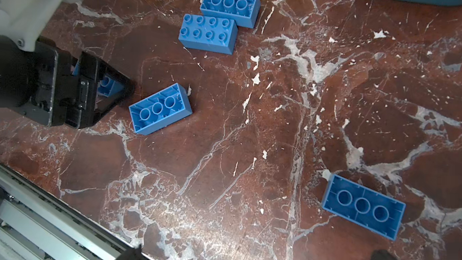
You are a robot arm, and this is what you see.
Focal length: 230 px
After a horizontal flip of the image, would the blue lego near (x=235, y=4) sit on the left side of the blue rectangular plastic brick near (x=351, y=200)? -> no
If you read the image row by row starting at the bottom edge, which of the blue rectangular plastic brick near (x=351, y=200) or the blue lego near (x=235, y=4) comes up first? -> the blue rectangular plastic brick
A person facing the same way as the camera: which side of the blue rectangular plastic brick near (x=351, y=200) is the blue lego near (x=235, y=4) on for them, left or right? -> left
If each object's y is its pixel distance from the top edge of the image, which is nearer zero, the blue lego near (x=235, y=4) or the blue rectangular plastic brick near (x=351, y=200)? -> the blue lego
